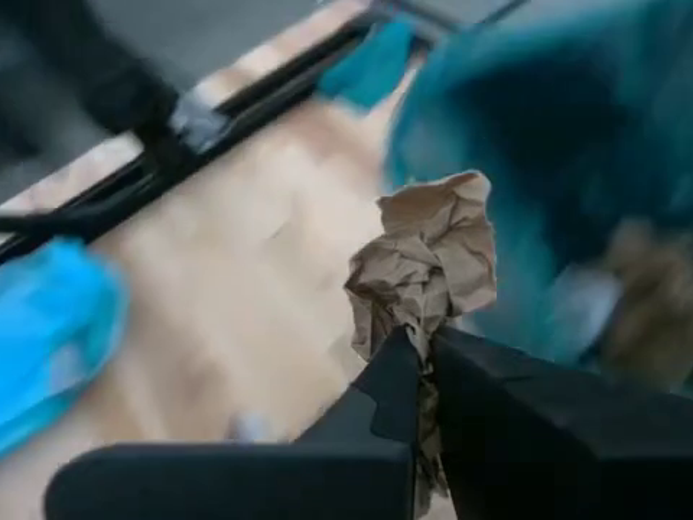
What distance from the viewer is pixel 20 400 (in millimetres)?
447

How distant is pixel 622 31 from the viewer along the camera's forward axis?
0.782ft

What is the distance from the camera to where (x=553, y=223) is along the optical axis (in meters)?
0.290

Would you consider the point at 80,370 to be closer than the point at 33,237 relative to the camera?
Yes

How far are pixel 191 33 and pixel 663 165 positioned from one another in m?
2.757

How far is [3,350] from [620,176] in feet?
1.842

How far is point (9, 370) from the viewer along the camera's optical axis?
0.470 m

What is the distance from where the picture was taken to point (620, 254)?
0.273 m

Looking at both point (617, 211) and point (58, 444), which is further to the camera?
point (58, 444)

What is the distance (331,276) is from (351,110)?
0.261m

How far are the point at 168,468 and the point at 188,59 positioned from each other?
269.2 cm

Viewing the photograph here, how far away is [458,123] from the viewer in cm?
25.5

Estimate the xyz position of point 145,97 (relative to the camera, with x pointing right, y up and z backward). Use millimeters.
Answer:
(-225, 182, -536)

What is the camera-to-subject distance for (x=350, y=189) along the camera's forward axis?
543mm

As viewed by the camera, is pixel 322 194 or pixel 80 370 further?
pixel 322 194

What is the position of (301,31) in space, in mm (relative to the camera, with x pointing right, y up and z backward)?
(-73, 374, -769)

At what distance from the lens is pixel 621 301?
265mm

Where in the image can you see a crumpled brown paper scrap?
[423,260]
